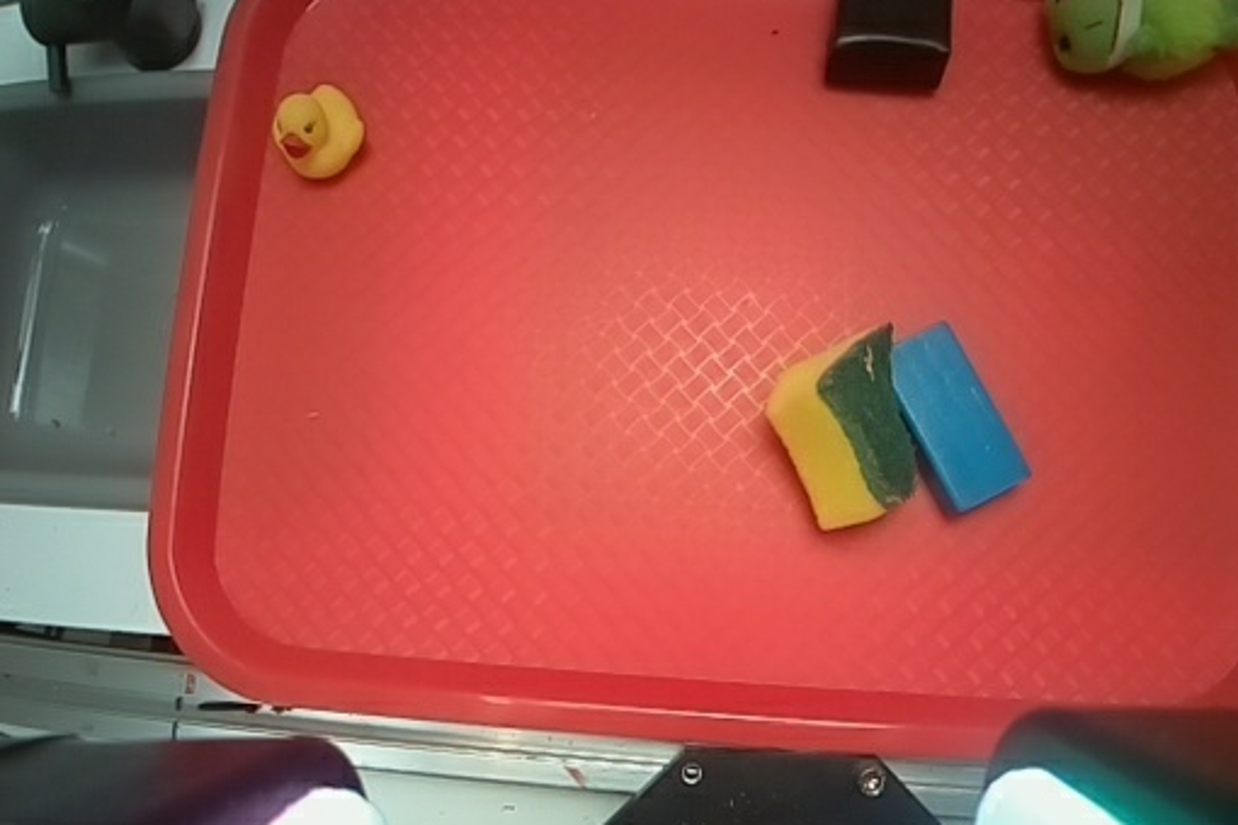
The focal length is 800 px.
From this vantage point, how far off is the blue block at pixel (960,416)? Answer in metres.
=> 0.27 metres
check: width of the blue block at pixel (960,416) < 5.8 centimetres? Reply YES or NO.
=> YES
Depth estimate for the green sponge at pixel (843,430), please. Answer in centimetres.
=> 25 centimetres
